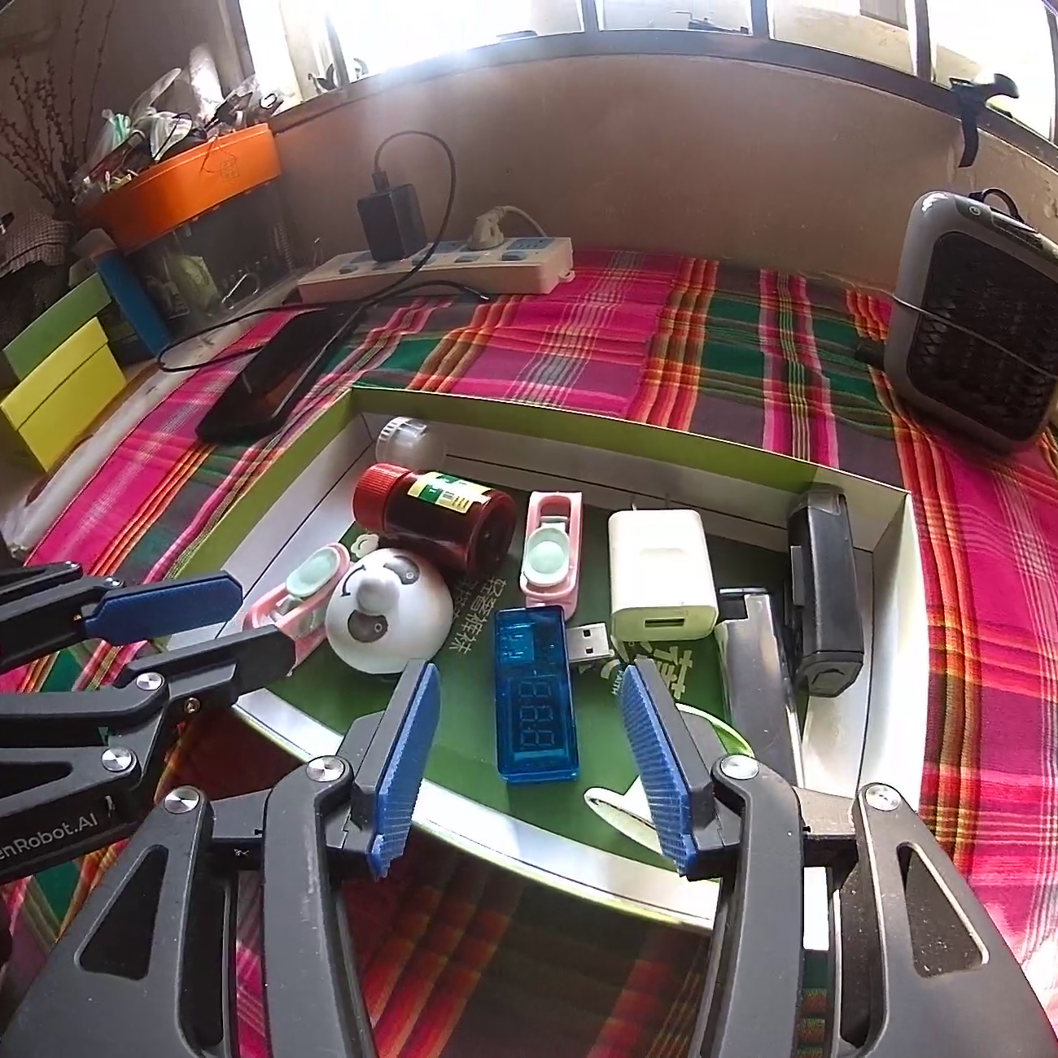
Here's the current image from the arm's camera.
Operator: If this photo were mirrored horizontally, would the white round toy appear to the right or left of the white charger?
Robot: Right
Operator: If something is placed just right of the white charger in the picture, is it on the side of the white charger that faces the white round toy?
Robot: No
